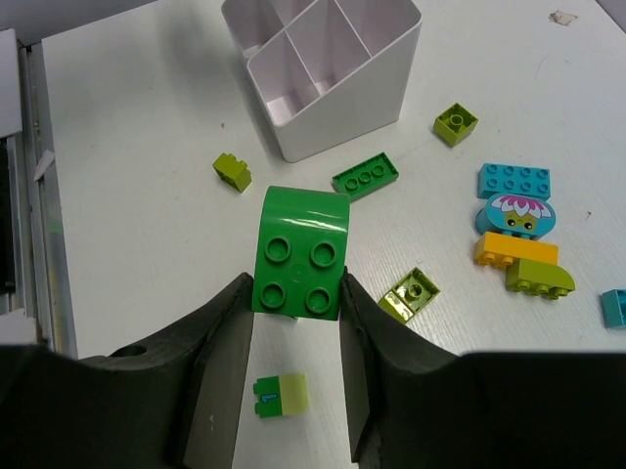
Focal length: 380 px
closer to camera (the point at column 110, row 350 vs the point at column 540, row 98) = The point at column 110, row 350
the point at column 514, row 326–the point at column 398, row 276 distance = 114mm
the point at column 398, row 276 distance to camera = 377mm
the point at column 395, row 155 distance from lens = 424mm
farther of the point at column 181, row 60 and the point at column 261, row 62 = The point at column 181, row 60
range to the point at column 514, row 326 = 351mm
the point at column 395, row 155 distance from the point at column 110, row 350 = 359mm
